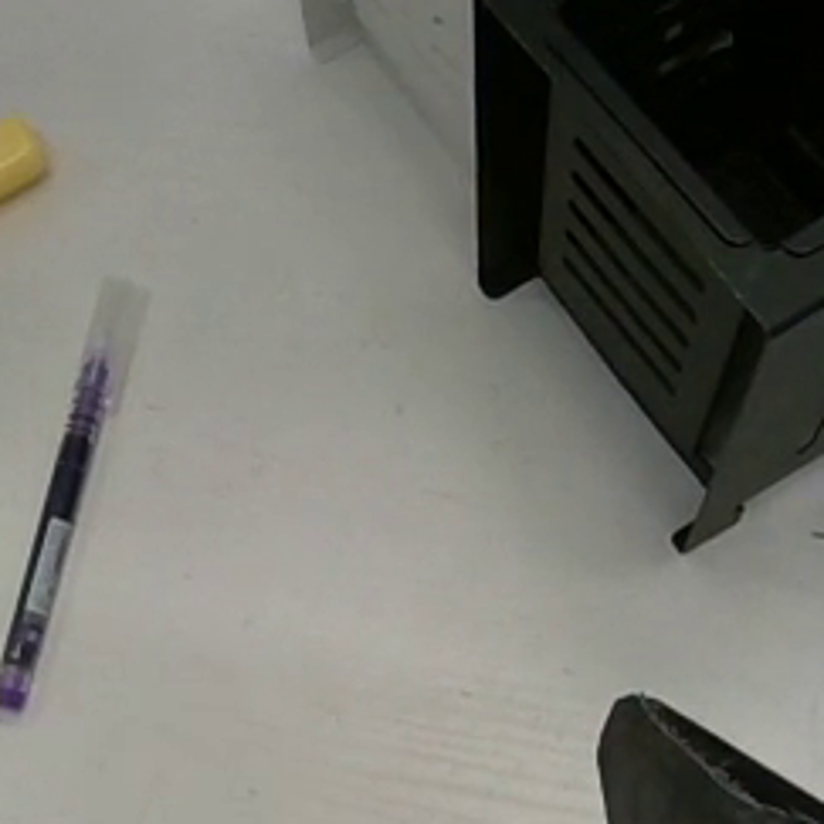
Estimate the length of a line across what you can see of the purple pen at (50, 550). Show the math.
Actual span ≈ 14.4 cm
Endpoints: (5, 711), (127, 284)
Apparent span = sqrt((127 - 5)^2 + (711 - 284)^2) = 444 px
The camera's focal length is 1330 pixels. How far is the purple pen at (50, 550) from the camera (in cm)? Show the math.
Depth = focal length * actual span / apparent span = 1330 * 14.4 / 444 = 43.1 cm
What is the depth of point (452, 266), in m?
0.42
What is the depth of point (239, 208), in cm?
43.8
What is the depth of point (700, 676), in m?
0.37
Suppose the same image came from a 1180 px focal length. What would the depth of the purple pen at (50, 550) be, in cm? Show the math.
Depth = focal length * actual span / apparent span = 1180 * 14.4 / 444 = 38.3 cm
